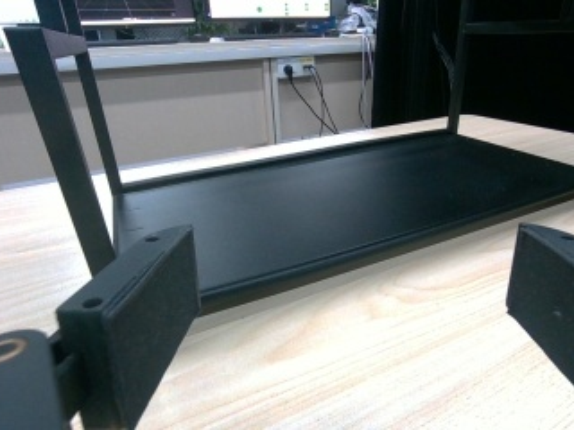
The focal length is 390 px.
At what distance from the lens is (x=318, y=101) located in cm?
179.8

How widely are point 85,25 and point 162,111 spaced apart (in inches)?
19.51

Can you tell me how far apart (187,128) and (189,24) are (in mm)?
526

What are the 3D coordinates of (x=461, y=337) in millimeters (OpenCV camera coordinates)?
(88, 62, 188)

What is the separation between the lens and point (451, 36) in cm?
123.3

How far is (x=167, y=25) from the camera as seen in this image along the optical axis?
1.712m

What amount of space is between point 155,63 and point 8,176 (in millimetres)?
606

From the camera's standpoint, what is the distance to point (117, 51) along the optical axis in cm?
139.6

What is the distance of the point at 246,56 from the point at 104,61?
0.490 metres

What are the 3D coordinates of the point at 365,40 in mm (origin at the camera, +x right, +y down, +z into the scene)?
(359, -800, 1757)

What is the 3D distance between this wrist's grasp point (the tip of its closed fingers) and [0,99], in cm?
149.7

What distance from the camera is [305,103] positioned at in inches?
69.83

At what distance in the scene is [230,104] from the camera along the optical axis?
1.602 m

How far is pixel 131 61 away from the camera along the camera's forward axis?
4.379ft

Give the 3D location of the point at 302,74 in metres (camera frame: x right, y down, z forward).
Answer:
(0.070, -0.615, 1.704)

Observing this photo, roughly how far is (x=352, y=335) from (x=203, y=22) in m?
1.847

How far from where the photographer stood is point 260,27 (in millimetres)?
1826

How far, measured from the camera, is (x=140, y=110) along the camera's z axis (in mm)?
1452

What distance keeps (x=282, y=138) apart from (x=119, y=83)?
0.692 meters
